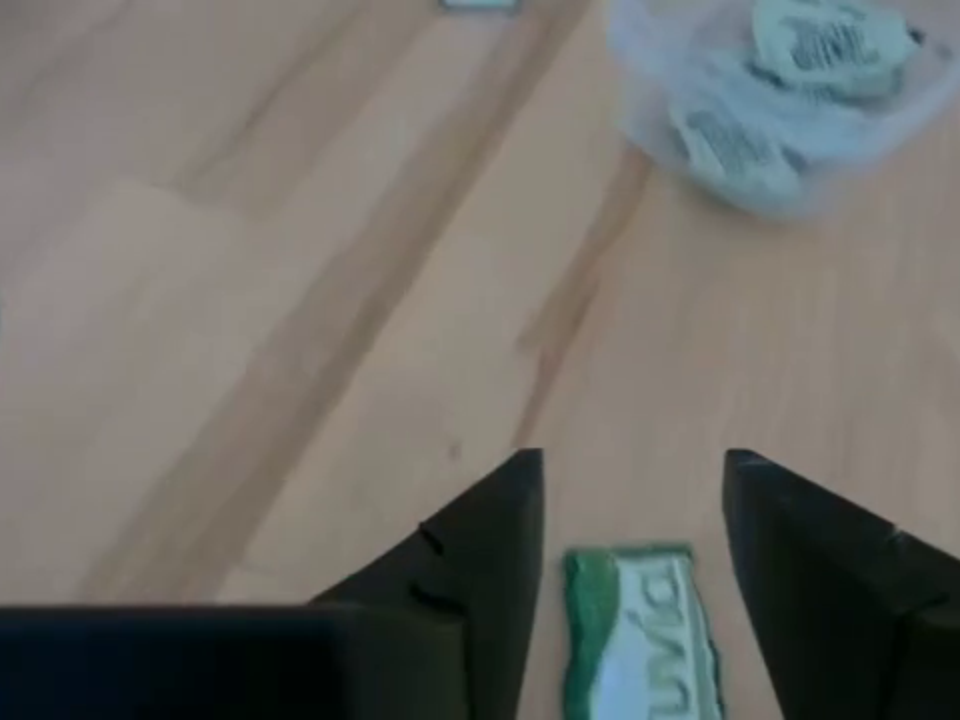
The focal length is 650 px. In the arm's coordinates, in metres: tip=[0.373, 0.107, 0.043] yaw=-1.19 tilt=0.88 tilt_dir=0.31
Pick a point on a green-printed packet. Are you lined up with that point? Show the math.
Green-printed packet: at (643, 653)
Spot straight below the gripper: (597, 542)
Error right in the picture ≈ 0.009 m
Error up in the picture ≈ -0.024 m
Picture right, in the arm's axes = (cos(yaw), sin(yaw)) = (cos(-1.19), sin(-1.19)) = (0.372, -0.928)
Picture up, in the arm's axes = (-sin(yaw), cos(yaw)) = (0.928, 0.372)
Move = error right × picture right + error up × picture up = 0.009 × (0.372, -0.928) + (-0.024) × (0.928, 0.372) = (-0.019, -0.017) m
Goal = tip + move = (0.373, 0.107) + (-0.019, -0.017) = (0.354, 0.090) m
Distance to move = √((-0.019)² + (-0.017)²) = 0.025 m
Lined up (within 0.02 m)? 0.025 ≥ 0.02, so no
